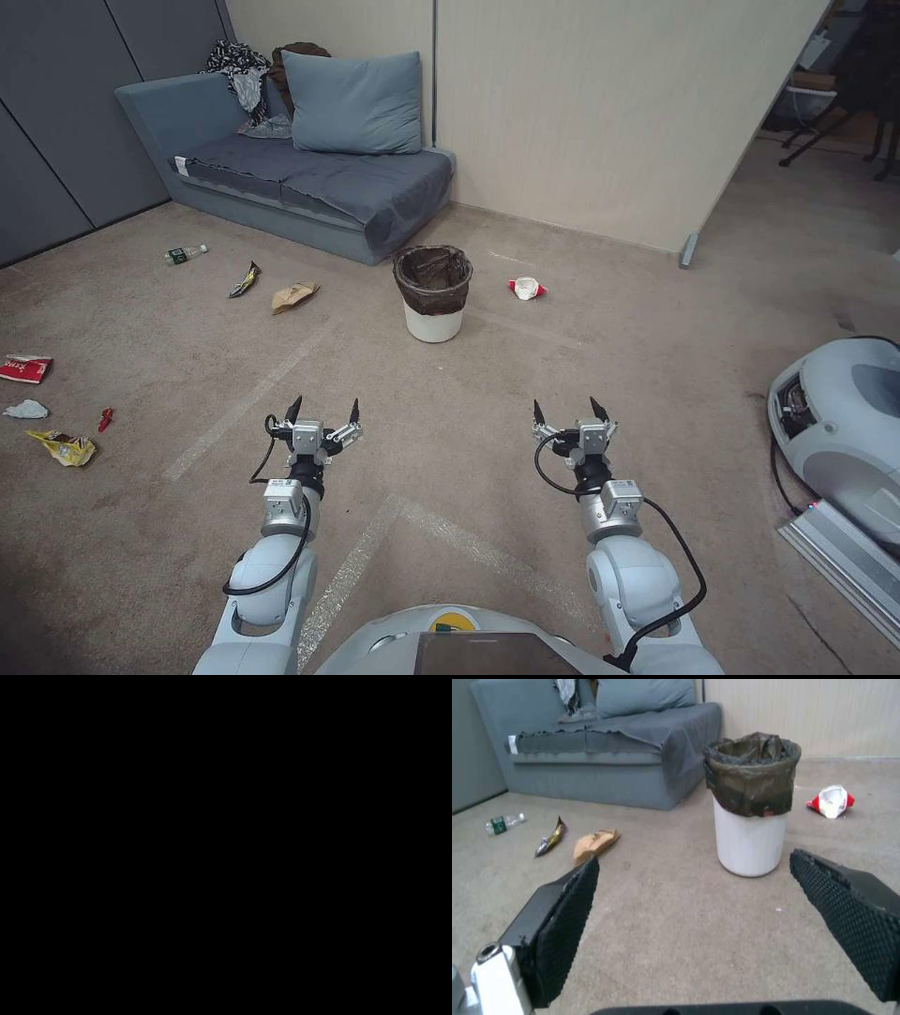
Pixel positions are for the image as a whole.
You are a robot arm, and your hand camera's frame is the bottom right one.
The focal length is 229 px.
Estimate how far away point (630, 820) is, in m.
1.042
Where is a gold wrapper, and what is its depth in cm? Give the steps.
Location: (550, 838)
Edges: (539, 856), (563, 822)
Span in the image = √((563 - 539)² + (856 - 822)²) = 42 px
Actual span ≈ 16.4 cm
Depth = focal length · actual span / span in the image = 229 · 16.4 / 42 = 89.4 cm
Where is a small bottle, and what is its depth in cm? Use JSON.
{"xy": [503, 823], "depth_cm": 109.2}
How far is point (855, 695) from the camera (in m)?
1.210
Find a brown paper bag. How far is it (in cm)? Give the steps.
Location: (594, 844)
Edges: (573, 854), (619, 832)
Span in the image = √((619 - 573)² + (854 - 832)²) = 51 px
Actual span ≈ 18.1 cm
Depth = focal length · actual span / span in the image = 229 · 18.1 / 51 = 81.3 cm
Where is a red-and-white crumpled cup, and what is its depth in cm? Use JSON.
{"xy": [831, 800], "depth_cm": 83.3}
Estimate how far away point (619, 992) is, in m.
0.449
